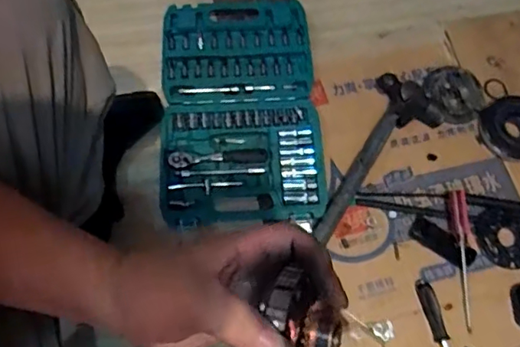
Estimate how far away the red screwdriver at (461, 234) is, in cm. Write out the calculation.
Edge pixels: (450, 191), (471, 333)
True span across the view: about 21.1 cm
Span in the image = sqrt((471 - 450)^2 + (333 - 191)^2) = 144 px
Focal length: about 530 px
Distance = focal length * true span / span in the image = 530 * 21.1 / 144 = 77.7 cm
